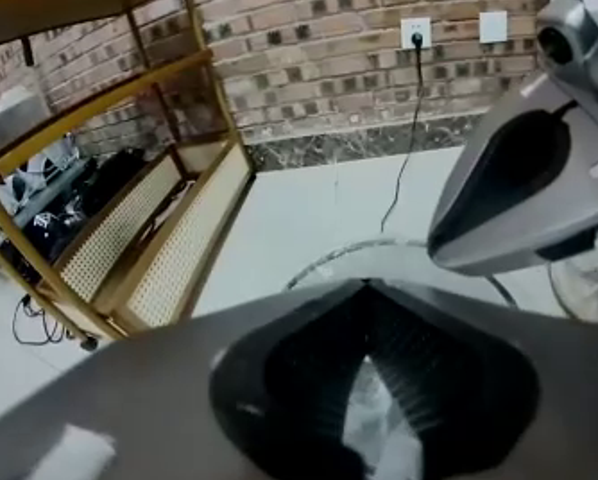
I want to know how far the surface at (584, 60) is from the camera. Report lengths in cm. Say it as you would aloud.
five centimetres
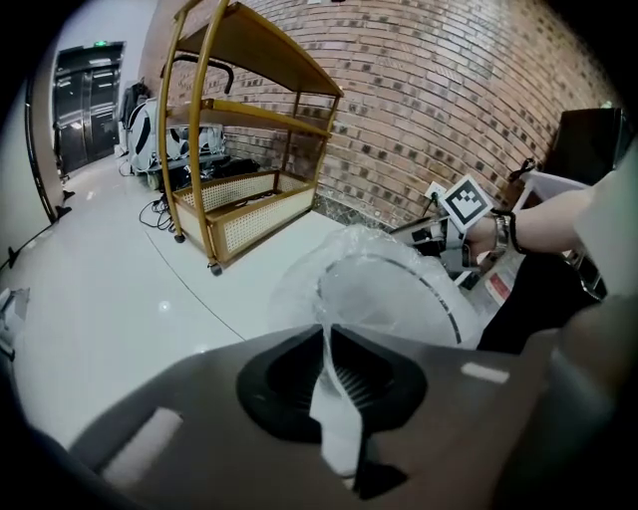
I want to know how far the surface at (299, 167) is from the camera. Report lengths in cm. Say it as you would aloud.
eighty-six centimetres
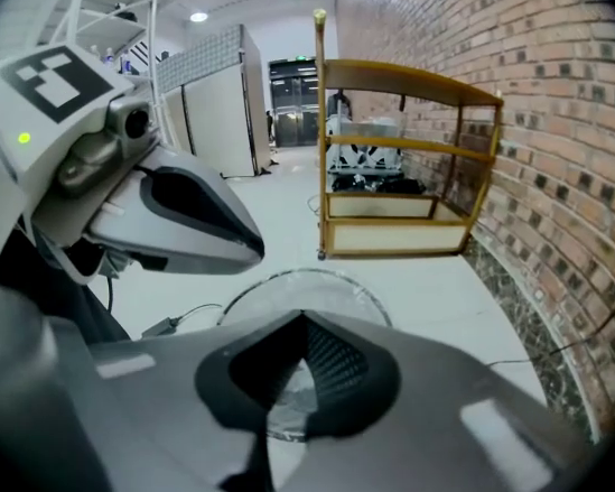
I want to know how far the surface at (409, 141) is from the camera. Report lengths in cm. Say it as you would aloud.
forty centimetres
